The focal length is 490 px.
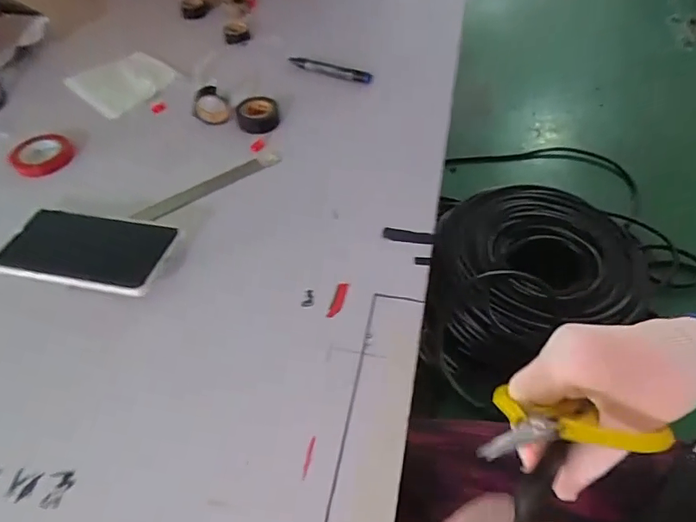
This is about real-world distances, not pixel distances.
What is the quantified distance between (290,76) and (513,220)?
2.336 ft

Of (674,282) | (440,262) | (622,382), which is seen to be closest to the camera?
(622,382)

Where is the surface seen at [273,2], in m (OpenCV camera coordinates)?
(-0.155, -0.553, 1.063)

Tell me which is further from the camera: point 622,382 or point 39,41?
point 39,41

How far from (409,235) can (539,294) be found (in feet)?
2.155

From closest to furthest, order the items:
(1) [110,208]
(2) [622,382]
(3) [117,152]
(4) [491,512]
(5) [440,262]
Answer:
(4) [491,512]
(2) [622,382]
(1) [110,208]
(3) [117,152]
(5) [440,262]

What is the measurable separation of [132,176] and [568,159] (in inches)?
61.52

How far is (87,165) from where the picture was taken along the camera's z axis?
0.567m

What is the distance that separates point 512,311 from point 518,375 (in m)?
0.726

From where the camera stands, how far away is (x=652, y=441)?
0.256m

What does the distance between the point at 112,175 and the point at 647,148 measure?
1775 millimetres

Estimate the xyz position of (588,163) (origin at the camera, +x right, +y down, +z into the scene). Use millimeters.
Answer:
(874, -353, 1696)

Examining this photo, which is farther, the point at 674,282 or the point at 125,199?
the point at 674,282

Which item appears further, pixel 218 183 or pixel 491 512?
pixel 218 183

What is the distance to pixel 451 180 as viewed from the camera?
1.651 meters

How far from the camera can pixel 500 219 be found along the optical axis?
1194 mm

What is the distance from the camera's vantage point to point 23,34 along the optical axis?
2.321ft

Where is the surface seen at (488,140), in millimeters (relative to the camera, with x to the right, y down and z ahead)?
(520, -439, 1748)

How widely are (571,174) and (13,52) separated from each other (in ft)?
5.257

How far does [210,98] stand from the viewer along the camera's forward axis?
0.595m

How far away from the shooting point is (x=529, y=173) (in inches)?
66.59

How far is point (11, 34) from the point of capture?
2.299ft

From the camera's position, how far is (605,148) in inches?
66.68
